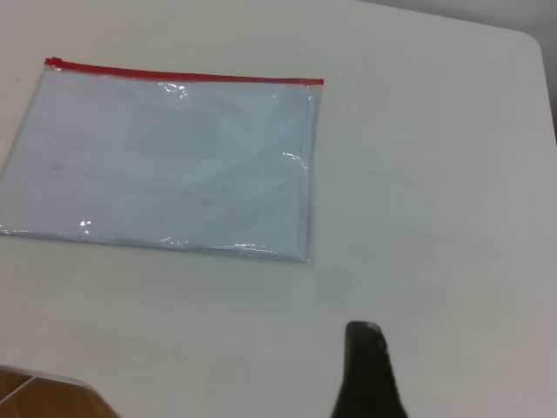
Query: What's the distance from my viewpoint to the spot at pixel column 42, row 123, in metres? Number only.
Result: 0.563
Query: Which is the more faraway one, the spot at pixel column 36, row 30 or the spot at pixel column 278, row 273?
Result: spot at pixel column 36, row 30
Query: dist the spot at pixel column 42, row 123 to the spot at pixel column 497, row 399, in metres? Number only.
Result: 0.514
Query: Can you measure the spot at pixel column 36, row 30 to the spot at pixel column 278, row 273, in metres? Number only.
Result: 0.420
